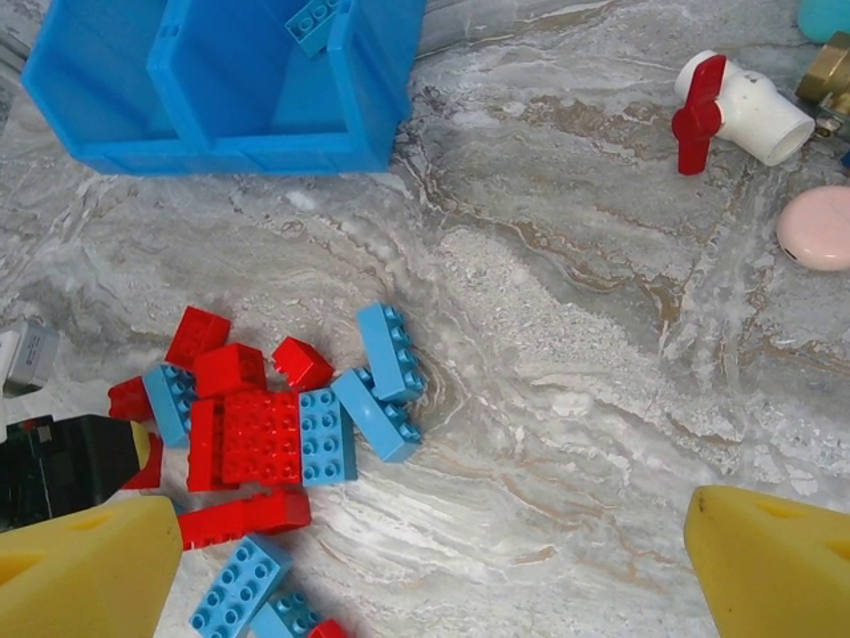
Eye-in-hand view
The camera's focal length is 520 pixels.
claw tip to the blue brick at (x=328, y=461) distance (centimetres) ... 26.6
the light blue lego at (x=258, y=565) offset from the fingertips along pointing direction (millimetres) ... 151
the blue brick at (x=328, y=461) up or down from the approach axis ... down
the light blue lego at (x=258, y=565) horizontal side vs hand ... left
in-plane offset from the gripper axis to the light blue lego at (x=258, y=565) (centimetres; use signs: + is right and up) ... -10.3, -19.7
